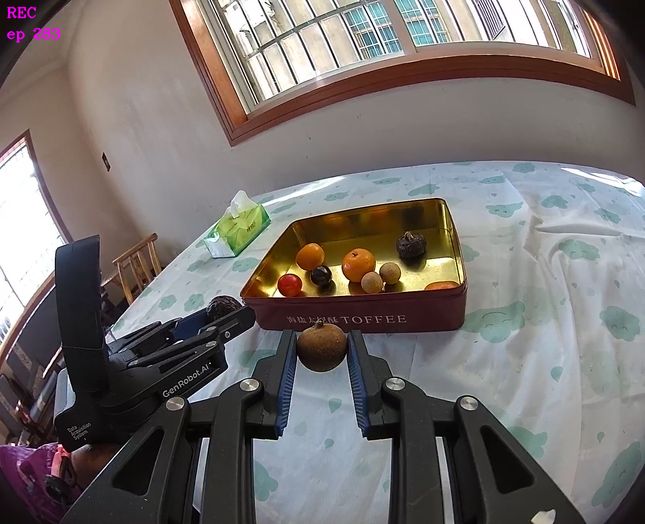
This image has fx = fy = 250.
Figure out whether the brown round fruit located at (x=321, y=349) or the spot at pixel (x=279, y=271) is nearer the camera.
brown round fruit located at (x=321, y=349)
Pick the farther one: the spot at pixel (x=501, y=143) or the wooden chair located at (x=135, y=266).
wooden chair located at (x=135, y=266)
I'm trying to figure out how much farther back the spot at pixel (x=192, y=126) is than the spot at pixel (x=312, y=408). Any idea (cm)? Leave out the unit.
71.4
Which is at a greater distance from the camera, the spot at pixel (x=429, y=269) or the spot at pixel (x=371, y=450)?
spot at pixel (x=429, y=269)
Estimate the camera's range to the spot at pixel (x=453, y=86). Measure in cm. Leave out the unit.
43.8
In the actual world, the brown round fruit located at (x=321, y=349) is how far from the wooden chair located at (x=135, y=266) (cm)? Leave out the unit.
148.2
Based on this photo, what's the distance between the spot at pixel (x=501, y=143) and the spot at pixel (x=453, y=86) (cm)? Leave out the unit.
19.9
